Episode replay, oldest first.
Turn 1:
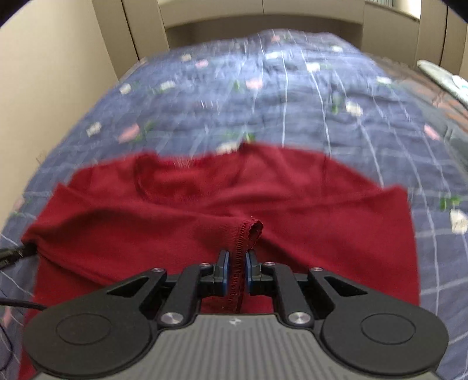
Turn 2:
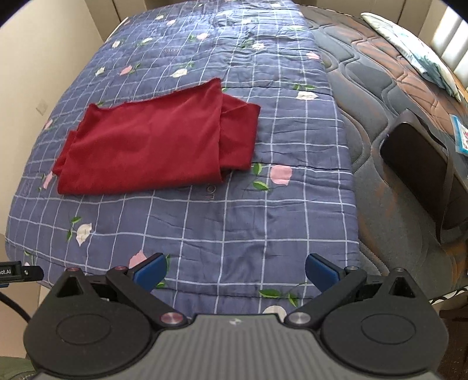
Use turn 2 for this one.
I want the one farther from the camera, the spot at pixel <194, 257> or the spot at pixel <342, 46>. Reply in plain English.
Checking the spot at pixel <194, 257> against the spot at pixel <342, 46>, the farther from the camera turns out to be the spot at pixel <342, 46>.
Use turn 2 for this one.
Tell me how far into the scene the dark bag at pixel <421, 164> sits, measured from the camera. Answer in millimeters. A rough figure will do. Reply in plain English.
The camera sees the dark bag at pixel <421, 164> at a depth of 330 millimeters.
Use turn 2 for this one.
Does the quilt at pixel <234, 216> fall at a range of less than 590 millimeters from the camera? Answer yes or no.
Yes
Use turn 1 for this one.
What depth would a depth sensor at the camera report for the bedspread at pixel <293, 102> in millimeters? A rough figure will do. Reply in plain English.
The camera sees the bedspread at pixel <293, 102> at a depth of 358 millimeters.
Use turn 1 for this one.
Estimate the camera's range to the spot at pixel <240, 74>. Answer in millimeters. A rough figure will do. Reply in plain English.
The spot at pixel <240, 74> is at a depth of 512 millimeters.
